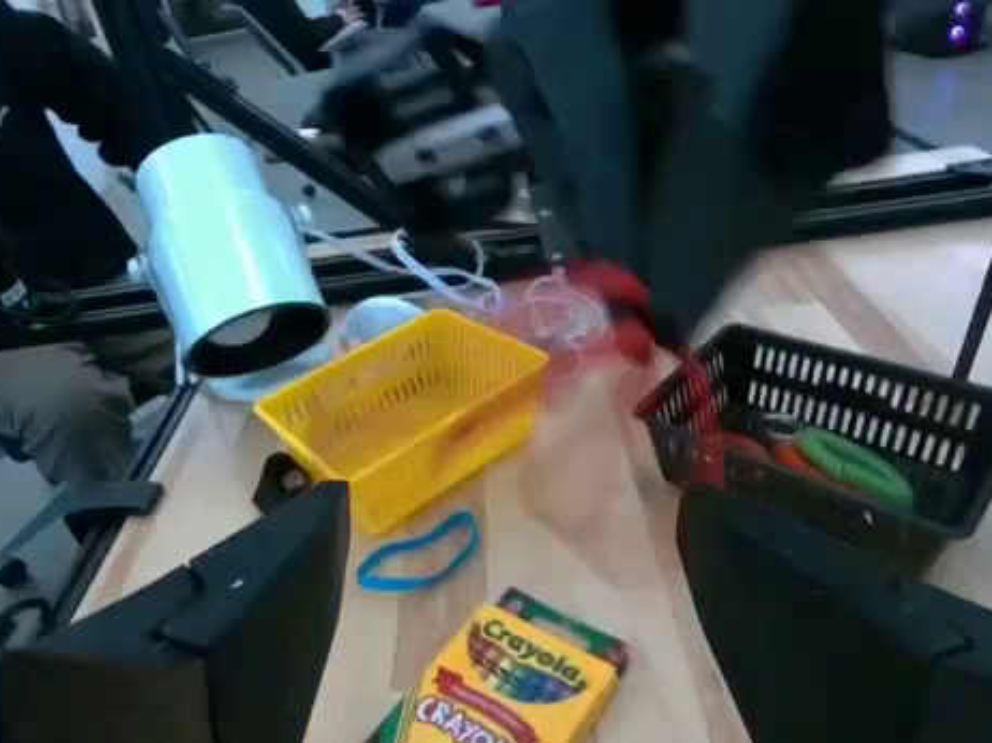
Up or down from the gripper's aim in the wrist cam: how far to the yellow-and-green crayon box at (503, 705)?
Down 172 millimeters.
Identify whether the black bin at (943, 426) is left or right of the gripper in the image.
Right.
If the gripper were to line up with the yellow bin at (413, 409), would it shift left or right?
Left.
Going 400 millimeters along the direction the fingers point: short of the black bin at (943, 426) still? Reply YES or NO.
NO.
